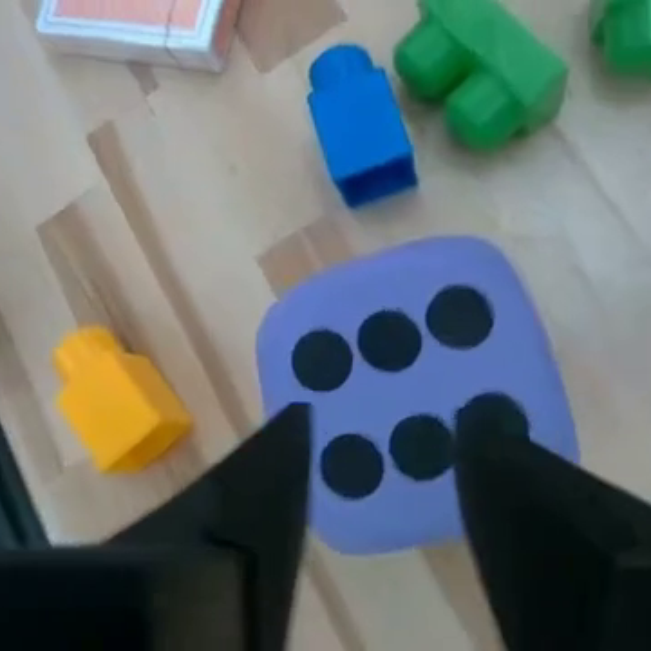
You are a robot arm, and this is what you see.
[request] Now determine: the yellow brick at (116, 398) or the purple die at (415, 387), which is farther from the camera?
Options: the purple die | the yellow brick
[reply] the yellow brick
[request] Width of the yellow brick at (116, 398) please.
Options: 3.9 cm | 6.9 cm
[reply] 3.9 cm
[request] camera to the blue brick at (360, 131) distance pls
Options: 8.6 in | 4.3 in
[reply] 8.6 in
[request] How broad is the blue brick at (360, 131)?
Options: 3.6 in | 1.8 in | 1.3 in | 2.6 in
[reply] 1.3 in
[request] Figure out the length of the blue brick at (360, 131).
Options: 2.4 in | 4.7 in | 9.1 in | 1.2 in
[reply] 2.4 in
